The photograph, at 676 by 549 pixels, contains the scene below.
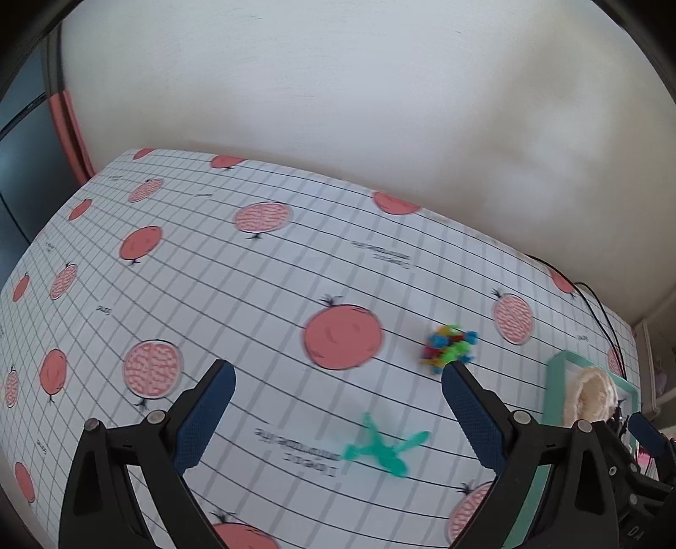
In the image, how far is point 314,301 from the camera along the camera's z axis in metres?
0.244

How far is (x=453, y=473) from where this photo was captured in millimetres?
160

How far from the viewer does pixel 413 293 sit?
257 millimetres

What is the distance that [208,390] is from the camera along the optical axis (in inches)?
3.24

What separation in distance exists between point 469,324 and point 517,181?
9.76 inches

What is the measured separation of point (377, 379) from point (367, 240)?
158mm

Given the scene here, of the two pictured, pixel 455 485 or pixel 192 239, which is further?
pixel 192 239

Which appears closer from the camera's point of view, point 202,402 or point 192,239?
point 202,402

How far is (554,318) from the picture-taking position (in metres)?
0.252

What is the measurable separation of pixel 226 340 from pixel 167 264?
0.425 ft

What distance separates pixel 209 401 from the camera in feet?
0.268

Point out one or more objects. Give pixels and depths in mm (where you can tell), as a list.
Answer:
- bench (262,295): 243 mm
- cream crochet (595,392)

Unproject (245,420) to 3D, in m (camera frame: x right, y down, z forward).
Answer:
(-0.072, 0.103, 0.178)

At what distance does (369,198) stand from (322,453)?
0.998ft

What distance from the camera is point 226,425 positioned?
0.173 m

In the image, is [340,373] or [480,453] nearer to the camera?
[480,453]

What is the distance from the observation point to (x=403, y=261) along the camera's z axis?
0.280m

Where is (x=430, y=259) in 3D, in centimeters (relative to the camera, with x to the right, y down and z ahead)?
(10.7, -3.6, 28.5)
